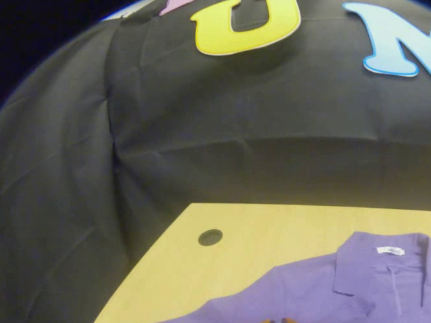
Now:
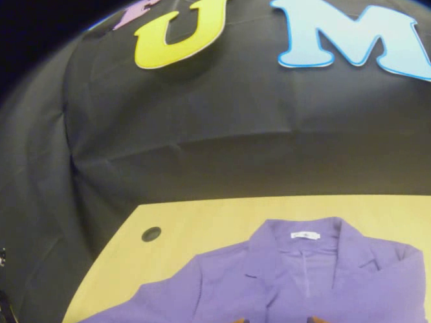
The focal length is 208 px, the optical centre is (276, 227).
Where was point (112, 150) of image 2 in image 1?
[165, 141]
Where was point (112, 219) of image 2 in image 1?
[154, 216]
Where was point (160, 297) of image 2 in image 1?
[232, 315]
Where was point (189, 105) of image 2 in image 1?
[263, 99]
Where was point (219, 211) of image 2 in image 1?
[289, 218]
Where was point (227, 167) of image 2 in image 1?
[301, 170]
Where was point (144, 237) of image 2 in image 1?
[201, 240]
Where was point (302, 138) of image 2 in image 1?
[384, 146]
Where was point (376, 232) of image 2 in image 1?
out of view
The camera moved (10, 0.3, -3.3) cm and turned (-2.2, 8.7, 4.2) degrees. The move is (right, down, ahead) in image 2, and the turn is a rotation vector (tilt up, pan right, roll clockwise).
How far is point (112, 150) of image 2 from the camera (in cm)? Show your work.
In image 1: (165, 141)
Lens distortion: too large to triangulate
Estimated depth ≈ 44.2 cm
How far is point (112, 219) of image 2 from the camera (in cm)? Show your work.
In image 1: (154, 216)
Lens distortion: too large to triangulate
Estimated depth ≈ 59.4 cm
